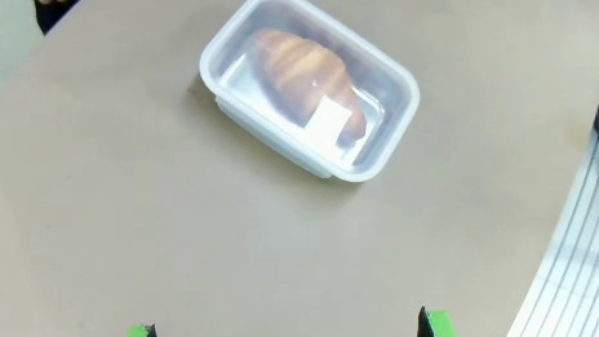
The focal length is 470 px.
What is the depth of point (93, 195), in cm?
42.1
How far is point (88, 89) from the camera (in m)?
0.440
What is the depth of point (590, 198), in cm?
69.0
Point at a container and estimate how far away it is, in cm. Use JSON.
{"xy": [300, 81], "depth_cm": 43.8}
